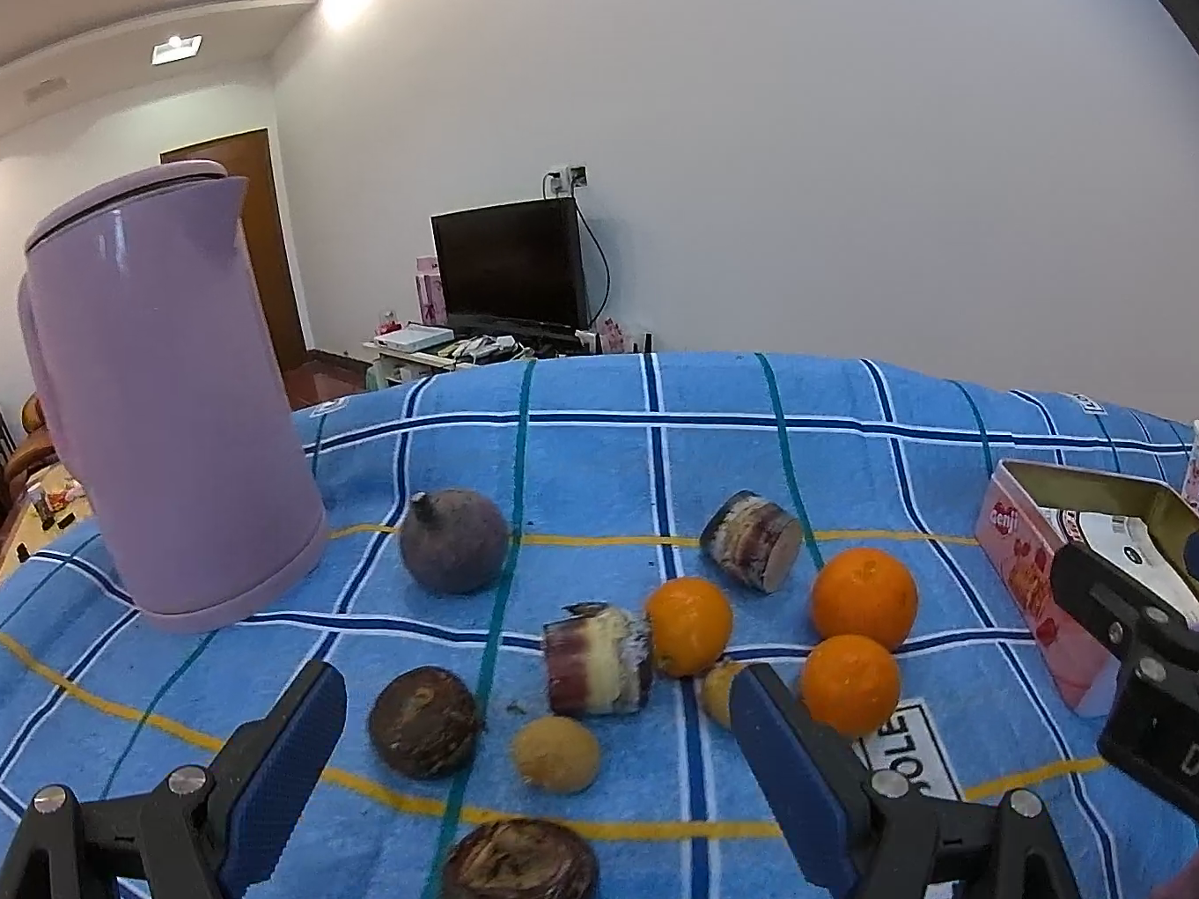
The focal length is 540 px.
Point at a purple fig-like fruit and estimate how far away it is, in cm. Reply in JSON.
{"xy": [452, 539], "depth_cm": 23.3}
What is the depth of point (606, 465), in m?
0.302
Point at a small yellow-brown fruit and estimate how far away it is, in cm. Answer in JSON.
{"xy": [555, 754], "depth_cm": 15.4}
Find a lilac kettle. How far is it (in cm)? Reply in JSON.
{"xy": [159, 384], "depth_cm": 19.4}
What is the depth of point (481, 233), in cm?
178.8
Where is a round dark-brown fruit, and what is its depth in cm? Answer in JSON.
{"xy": [521, 881], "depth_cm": 11.4}
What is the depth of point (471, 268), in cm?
191.5
